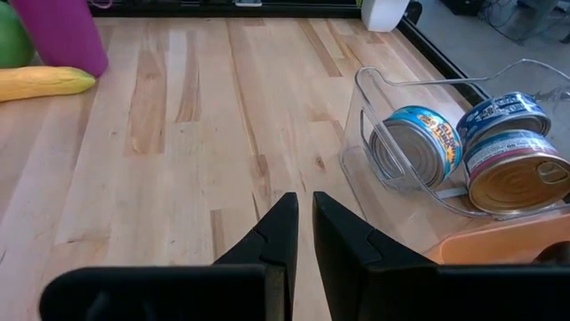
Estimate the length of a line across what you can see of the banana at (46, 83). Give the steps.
Real span ≈ 3.4 cm
Opposite edges: (45, 66), (48, 95)
Span in pixels = √((48 − 45)² + (95 − 66)²) = 29 px
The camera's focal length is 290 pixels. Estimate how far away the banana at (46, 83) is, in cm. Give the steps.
Depth = focal length × real span ÷ span in pixels = 290 × 3.4 ÷ 29 = 34.0 cm
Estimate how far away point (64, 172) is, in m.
0.290
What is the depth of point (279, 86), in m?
0.423
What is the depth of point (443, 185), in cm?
33.3
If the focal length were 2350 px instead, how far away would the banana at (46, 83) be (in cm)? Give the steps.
Depth = focal length × real span ÷ span in pixels = 2350 × 3.4 ÷ 29 = 275.5 cm
